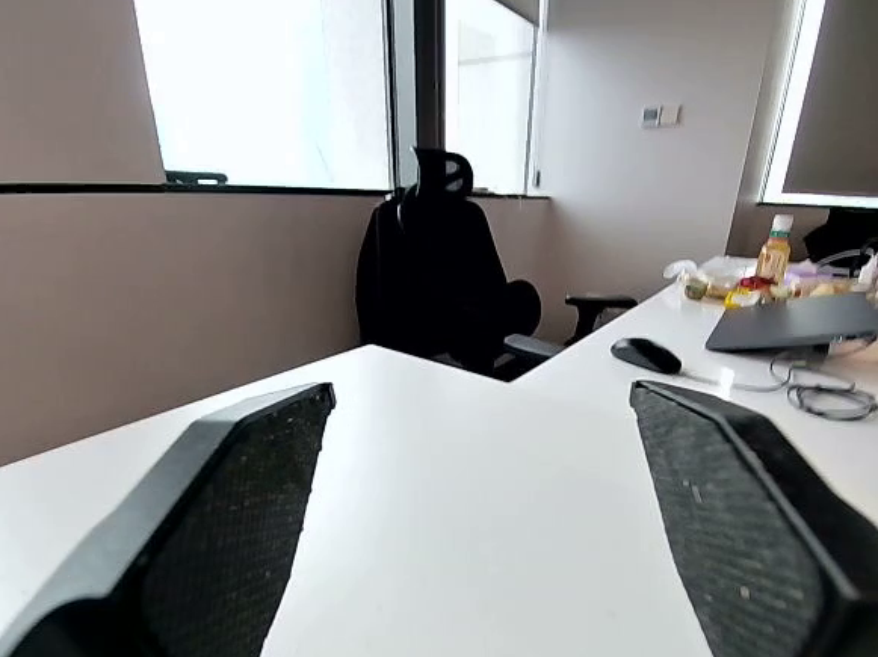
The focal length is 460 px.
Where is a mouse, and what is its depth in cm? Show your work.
Pixel: (650, 354)
Edge pixels: (614, 344), (680, 364)
Apparent span = sqrt((680 - 614)**2 + (364 - 344)**2) = 69 px
Actual span ~ 9.4 cm
Depth = focal length * actual span / apparent span = 460 * 9.4 / 69 = 62.7 cm
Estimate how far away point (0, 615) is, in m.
0.25
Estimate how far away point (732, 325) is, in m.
0.82
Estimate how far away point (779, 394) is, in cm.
58.4
